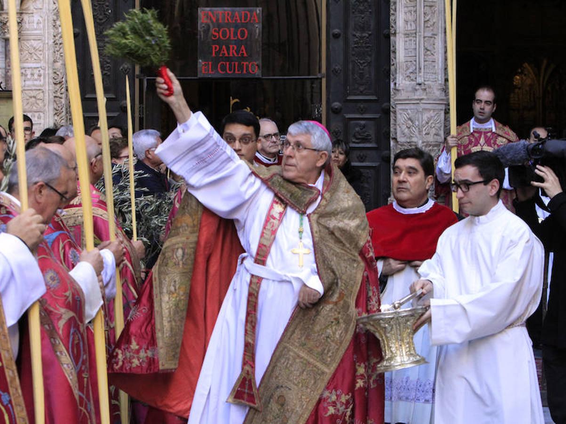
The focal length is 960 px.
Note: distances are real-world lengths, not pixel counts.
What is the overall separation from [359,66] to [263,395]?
19.1 ft

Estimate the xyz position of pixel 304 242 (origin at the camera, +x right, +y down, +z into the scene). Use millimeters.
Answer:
(110, 152, 4820)

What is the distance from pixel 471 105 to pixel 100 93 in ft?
36.6

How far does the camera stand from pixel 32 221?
3242mm

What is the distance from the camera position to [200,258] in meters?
4.89

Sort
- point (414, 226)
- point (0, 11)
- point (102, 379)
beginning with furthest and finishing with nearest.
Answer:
1. point (0, 11)
2. point (414, 226)
3. point (102, 379)

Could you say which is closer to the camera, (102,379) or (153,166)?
(102,379)

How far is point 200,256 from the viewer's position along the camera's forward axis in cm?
489

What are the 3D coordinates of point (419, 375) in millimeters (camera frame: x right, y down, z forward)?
(799, 960, 5660)

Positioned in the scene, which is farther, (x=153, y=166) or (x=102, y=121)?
(x=153, y=166)

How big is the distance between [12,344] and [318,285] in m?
1.74

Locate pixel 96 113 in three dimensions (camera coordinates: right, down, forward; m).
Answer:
(-1.95, -1.03, 10.12)

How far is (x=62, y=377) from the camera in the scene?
360 centimetres

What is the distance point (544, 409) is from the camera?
23.0ft

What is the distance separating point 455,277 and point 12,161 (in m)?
2.28

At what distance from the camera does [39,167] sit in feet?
12.2

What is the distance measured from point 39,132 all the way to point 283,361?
18.9 ft

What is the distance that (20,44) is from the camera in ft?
32.4

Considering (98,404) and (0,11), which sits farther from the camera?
(0,11)

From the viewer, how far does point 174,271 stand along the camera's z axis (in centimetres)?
485

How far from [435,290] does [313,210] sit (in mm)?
732

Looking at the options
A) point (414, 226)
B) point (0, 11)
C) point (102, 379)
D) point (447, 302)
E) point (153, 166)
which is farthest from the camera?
point (0, 11)

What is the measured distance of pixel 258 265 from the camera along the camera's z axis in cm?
480
